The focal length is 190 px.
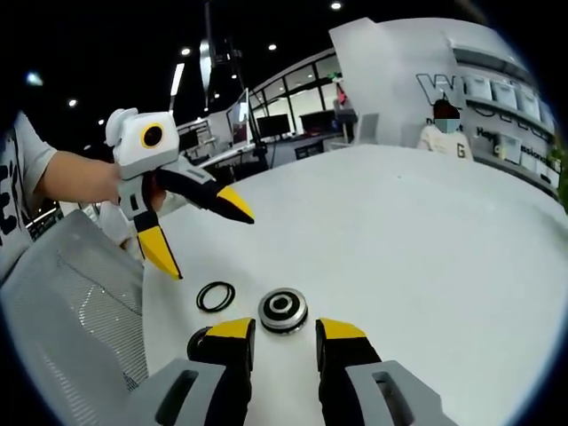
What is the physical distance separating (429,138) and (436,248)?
46.81 inches

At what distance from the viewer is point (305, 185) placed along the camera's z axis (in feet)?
1.477

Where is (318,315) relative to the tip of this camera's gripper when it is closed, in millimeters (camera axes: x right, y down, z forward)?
(24, 18, 25)

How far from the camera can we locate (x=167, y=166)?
7.06 inches

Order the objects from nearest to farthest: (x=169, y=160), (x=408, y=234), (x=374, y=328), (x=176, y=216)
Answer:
(x=374, y=328)
(x=169, y=160)
(x=408, y=234)
(x=176, y=216)

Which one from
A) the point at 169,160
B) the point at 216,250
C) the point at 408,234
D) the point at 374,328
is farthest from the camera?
the point at 216,250

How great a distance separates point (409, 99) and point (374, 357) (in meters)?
2.291

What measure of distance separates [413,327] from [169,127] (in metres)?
0.303

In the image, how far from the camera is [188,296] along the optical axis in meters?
0.198

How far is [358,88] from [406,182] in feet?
7.141

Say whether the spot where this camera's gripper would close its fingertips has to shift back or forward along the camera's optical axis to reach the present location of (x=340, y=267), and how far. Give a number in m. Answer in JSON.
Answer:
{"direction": "forward", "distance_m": 0.069}

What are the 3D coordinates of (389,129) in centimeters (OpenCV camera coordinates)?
(111.8, -104.3, 162.4)

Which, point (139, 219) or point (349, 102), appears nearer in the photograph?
point (139, 219)

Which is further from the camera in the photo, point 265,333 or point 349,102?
point 349,102

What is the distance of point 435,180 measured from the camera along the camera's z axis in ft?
1.075

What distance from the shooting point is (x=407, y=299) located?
0.136 meters

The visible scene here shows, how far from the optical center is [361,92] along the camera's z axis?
171.2 cm

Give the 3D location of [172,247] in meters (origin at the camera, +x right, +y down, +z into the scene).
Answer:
(-0.222, 0.043, 0.320)

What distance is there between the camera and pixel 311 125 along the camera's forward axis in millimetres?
2705

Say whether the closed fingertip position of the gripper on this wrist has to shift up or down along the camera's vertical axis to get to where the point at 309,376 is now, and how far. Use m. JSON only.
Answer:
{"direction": "down", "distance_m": 0.048}

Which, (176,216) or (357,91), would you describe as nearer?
(176,216)

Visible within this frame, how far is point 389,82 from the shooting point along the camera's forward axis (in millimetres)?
1373

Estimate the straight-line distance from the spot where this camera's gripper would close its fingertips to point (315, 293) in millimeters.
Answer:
54

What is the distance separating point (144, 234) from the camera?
0.123 m

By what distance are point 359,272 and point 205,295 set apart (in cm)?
17.5

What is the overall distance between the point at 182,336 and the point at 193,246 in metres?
0.185

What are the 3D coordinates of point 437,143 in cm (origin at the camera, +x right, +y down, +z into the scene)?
(96.1, -51.9, 81.4)
